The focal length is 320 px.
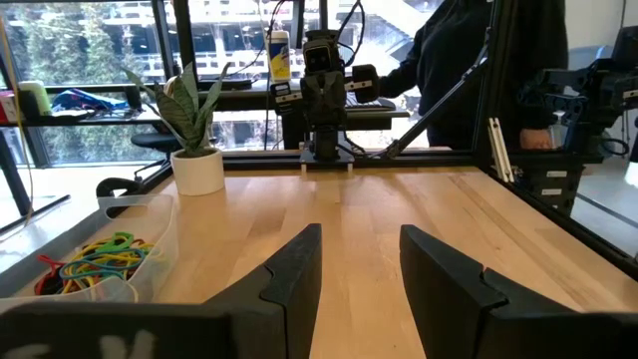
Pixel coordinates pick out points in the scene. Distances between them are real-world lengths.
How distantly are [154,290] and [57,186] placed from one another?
2.60m

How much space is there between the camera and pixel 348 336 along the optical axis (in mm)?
296

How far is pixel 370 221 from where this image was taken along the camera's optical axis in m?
0.51

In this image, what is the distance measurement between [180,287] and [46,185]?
269.6cm

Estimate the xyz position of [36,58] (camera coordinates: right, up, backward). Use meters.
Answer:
(-2.199, 0.961, -2.461)

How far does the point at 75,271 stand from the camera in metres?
0.33

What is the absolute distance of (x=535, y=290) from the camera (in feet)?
1.14

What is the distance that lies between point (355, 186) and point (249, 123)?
5.761 ft

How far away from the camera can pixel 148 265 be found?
329 millimetres

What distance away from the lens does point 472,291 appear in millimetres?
63

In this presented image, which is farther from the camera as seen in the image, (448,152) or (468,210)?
(448,152)

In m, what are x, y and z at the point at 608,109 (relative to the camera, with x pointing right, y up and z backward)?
(0.619, 0.160, -0.689)

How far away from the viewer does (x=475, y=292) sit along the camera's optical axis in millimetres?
62

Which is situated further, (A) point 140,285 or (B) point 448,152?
(B) point 448,152

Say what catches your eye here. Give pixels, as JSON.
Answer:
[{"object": "person", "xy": [446, 60]}]

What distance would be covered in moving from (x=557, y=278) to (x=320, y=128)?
513 millimetres

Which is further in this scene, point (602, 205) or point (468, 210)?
point (602, 205)

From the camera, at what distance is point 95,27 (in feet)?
7.94
